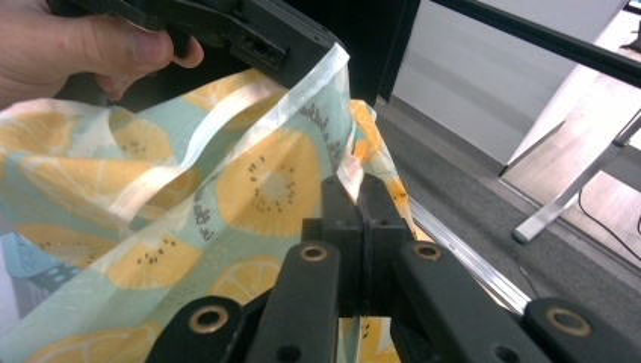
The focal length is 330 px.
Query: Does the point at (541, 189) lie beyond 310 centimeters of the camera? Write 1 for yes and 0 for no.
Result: 0
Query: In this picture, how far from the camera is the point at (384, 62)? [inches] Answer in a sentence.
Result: The distance between the lens and the point at (384, 62) is 54.8 inches.
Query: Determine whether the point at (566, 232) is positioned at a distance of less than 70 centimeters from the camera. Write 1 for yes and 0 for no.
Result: 0
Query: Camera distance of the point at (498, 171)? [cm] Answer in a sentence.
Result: The point at (498, 171) is at a depth of 161.9 centimeters.
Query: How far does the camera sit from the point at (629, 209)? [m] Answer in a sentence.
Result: Seen from the camera, the point at (629, 209) lies at a depth of 1.564 meters.
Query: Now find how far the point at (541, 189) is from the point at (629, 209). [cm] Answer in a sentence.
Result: The distance separating the point at (629, 209) and the point at (541, 189) is roughly 40.4 centimeters.
